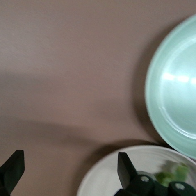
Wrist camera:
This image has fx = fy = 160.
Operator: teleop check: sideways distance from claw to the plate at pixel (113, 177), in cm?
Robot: 5.9 centimetres right
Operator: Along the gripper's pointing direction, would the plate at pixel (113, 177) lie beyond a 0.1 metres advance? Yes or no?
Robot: no
